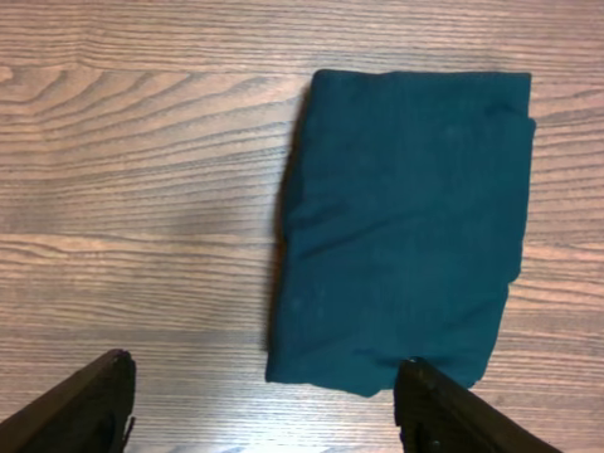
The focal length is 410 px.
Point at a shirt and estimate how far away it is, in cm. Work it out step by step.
Location: (405, 227)
Endpoints: (387, 389), (418, 73)
Apparent size = √((418 − 387)² + (389 − 73)²) = 318 px
Actual size ≈ 22.0 cm
Distance = focal length × actual size / apparent size = 410 × 22.0 / 318 = 28.4 cm
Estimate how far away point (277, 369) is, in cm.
28.2
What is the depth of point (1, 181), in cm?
30.2
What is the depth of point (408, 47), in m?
0.306
